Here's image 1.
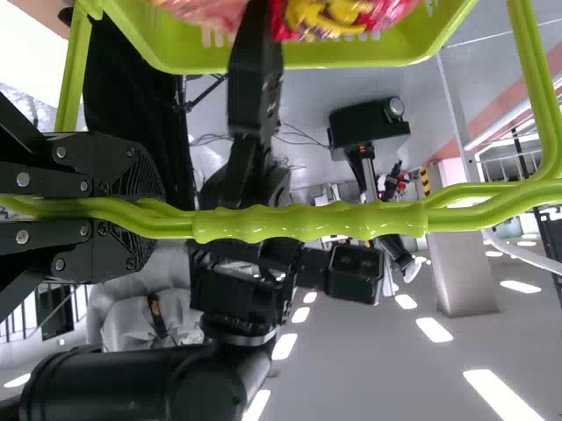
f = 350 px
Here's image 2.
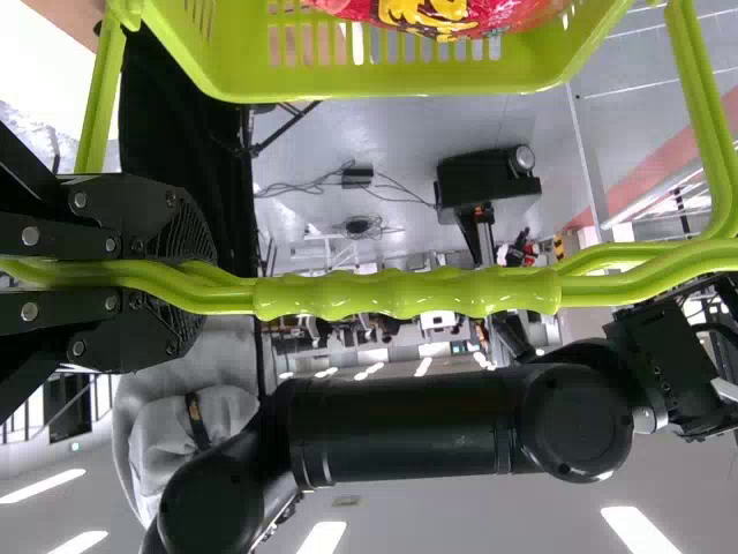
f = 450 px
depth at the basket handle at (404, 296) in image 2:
0.170 m.
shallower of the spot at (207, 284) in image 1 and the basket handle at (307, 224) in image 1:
The basket handle at (307, 224) in image 1.
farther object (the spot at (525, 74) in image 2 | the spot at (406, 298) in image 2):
The spot at (525, 74) in image 2.
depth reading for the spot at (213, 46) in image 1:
0.366 m.
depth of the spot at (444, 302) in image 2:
0.168 m.
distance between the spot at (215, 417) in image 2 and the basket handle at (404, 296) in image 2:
1.023 m.
